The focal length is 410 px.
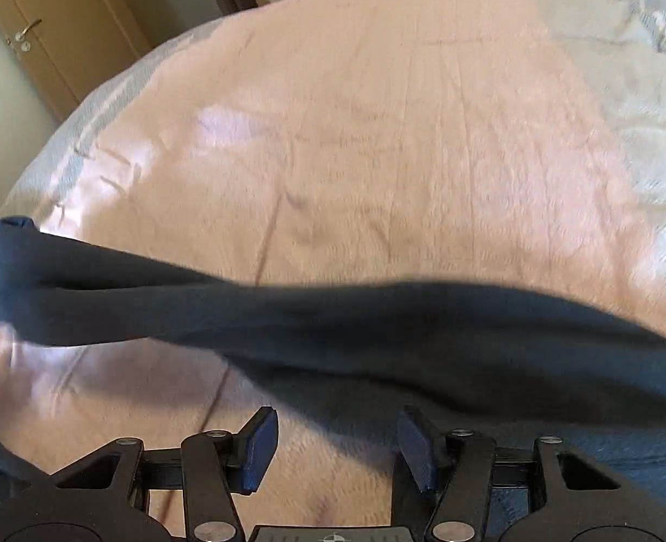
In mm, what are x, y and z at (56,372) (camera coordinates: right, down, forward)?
(-271, 90, 319)

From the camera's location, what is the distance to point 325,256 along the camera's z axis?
0.326 metres

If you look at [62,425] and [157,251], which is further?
[157,251]

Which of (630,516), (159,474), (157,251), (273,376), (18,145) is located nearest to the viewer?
(630,516)

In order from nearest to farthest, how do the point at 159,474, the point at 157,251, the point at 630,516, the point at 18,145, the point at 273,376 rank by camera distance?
the point at 630,516, the point at 159,474, the point at 273,376, the point at 157,251, the point at 18,145

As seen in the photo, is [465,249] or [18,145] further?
[18,145]

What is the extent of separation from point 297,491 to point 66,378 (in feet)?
0.843

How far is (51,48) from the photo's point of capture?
144.0cm

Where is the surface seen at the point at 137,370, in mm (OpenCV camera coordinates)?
(-156, 75, 290)

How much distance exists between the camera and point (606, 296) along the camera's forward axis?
23.5cm

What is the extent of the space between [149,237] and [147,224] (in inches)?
1.12

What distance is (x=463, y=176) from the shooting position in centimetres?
34.0

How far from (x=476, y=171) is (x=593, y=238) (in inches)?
4.71

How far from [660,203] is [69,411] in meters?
0.544

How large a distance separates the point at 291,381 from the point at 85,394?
0.654ft

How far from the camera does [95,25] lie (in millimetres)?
1656

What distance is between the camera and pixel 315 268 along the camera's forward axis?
321mm

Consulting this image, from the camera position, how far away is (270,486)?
204 mm

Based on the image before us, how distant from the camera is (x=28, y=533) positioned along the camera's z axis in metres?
0.039

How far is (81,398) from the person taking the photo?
0.954 ft

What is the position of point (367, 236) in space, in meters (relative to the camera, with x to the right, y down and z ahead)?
(0.027, -0.028, 0.327)

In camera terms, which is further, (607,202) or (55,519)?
(607,202)

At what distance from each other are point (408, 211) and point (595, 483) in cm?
28.7
